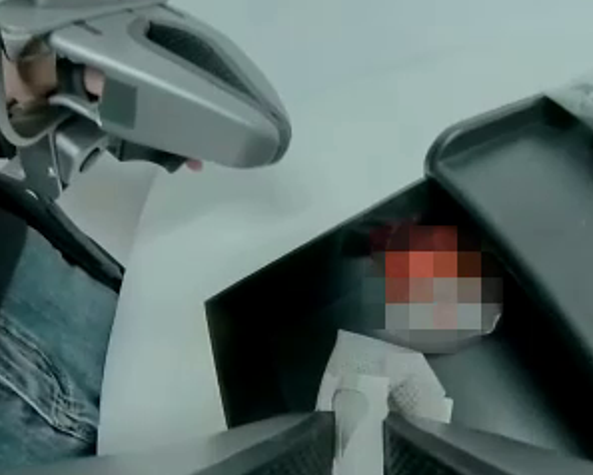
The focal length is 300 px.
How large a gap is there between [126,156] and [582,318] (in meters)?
0.241

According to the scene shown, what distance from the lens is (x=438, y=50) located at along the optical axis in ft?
1.152

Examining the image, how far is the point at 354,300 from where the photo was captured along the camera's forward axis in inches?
6.94

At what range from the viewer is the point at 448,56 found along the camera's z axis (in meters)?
0.342

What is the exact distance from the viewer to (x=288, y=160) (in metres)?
0.316

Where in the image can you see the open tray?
(258, 332)

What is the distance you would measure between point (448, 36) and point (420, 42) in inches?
1.62

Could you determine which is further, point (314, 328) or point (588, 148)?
point (314, 328)

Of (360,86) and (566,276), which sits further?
(360,86)

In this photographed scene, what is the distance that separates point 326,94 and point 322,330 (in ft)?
1.038

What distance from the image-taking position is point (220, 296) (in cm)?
15.4

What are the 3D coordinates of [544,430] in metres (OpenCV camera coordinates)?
(0.109, 0.088, 0.091)

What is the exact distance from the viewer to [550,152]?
0.105 meters

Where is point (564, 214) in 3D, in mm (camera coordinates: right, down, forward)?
(100, -11, 87)

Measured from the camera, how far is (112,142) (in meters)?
0.172

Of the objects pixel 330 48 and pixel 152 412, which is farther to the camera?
pixel 330 48

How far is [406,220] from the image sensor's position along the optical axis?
0.148 meters

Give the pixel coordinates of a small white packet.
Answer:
(378, 384)

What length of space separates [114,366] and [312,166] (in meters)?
0.257
